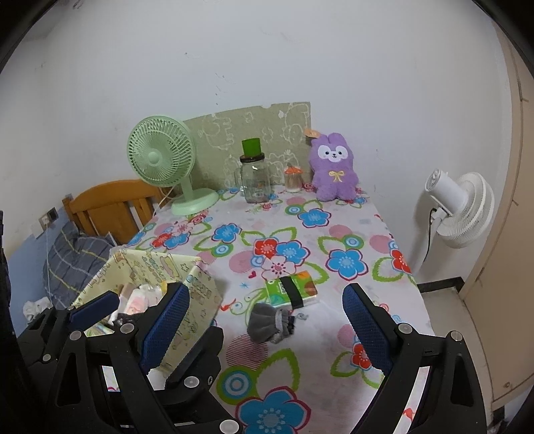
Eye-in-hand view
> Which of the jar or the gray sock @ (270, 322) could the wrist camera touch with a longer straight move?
The jar.
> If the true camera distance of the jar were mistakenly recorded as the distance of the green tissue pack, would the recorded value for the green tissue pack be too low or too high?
Too high.
